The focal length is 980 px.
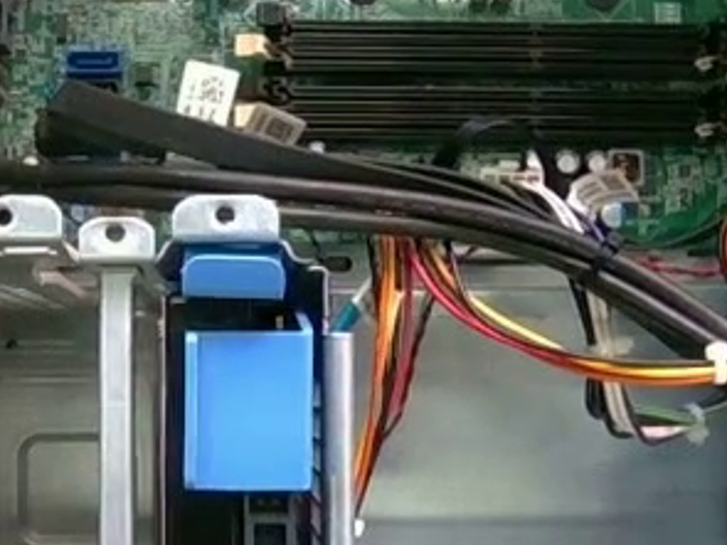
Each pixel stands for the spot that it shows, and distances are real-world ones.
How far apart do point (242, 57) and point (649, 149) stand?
129mm

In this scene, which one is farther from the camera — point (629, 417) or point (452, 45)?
point (452, 45)

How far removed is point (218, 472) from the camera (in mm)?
154

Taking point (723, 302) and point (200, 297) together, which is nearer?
point (200, 297)

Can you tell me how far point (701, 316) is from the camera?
24.1 centimetres

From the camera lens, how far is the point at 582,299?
0.262 meters

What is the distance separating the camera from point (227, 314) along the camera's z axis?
0.164m

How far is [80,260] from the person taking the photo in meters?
0.156

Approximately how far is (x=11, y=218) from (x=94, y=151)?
10.5 cm

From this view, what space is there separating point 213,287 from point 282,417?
0.078 ft

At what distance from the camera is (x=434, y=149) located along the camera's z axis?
0.305 meters

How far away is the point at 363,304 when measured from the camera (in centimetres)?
30.4

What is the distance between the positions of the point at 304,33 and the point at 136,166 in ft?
0.288

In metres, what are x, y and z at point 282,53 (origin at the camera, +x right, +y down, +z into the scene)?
(-0.025, -0.065, 0.298)

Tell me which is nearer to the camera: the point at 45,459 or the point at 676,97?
the point at 45,459

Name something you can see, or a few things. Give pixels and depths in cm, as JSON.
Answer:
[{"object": "cage", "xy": [119, 531], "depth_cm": 15.3}, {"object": "disk", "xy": [247, 403], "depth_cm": 15.6}]

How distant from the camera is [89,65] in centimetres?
29.4

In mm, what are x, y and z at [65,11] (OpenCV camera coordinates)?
(-92, -80, 298)
